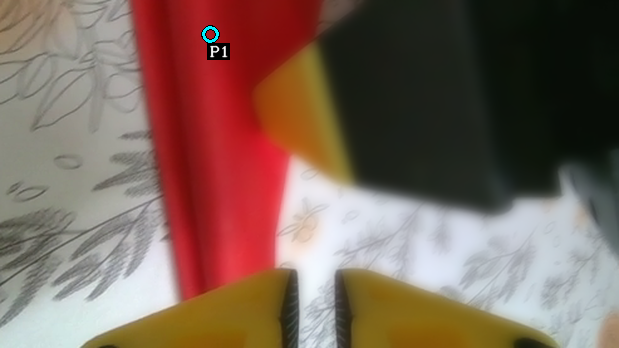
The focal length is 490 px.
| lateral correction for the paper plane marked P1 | left by 2.7 cm |
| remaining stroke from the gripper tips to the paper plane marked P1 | 5.3 cm |
